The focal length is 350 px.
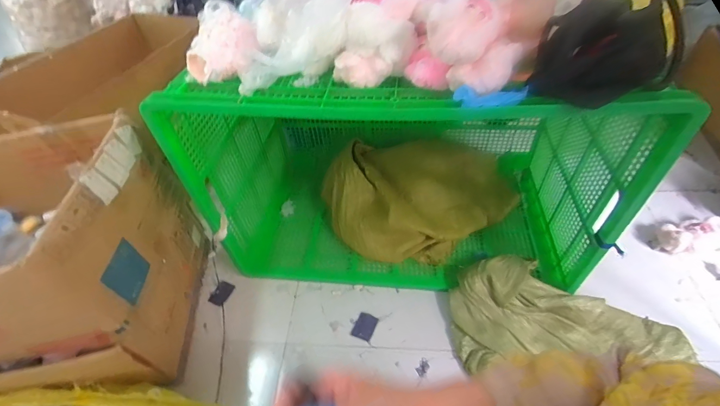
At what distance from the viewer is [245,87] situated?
712 mm

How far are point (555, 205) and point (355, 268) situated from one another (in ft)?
2.266

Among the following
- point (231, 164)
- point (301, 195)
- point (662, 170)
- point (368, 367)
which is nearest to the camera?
point (662, 170)

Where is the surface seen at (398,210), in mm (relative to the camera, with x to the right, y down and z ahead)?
(123, 24, 1136)

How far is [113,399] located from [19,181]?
0.737 meters

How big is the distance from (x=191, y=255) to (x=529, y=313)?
1.052 m

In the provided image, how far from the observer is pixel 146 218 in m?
0.870

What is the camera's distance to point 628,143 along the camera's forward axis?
31.51 inches

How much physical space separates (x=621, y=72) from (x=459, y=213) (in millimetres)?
593

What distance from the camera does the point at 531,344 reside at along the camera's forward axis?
96.2 cm

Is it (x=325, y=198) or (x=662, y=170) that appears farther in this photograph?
(x=325, y=198)

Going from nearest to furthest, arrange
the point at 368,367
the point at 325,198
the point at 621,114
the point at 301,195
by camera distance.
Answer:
the point at 621,114
the point at 368,367
the point at 325,198
the point at 301,195

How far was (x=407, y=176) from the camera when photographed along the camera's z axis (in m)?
1.297

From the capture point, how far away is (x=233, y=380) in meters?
1.005

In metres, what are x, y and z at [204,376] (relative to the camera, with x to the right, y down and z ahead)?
(-0.440, 0.490, 1.002)

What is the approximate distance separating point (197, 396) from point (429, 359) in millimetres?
645

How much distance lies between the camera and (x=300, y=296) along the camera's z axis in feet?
3.755

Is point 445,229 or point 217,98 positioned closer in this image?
point 217,98

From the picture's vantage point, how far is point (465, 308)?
104.3cm

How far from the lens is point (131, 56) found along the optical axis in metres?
1.568

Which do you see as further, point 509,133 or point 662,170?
point 509,133

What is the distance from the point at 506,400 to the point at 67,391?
96.0 cm

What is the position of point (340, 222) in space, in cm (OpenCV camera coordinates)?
(-6.8, 6.7, 122.3)
